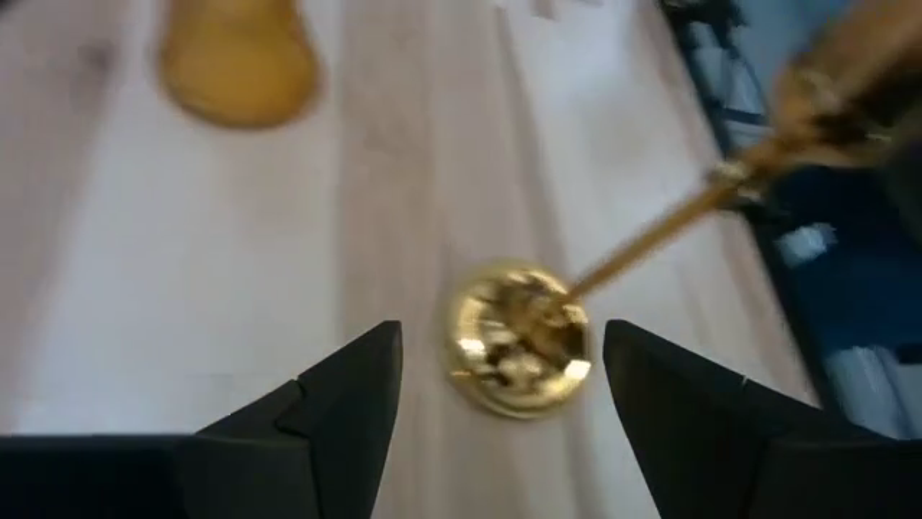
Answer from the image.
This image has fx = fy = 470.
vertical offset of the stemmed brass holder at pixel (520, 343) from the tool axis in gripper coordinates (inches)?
down by 1.5 in
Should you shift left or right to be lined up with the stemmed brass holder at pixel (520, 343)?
right
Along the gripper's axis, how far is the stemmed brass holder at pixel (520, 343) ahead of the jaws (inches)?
2.7 in
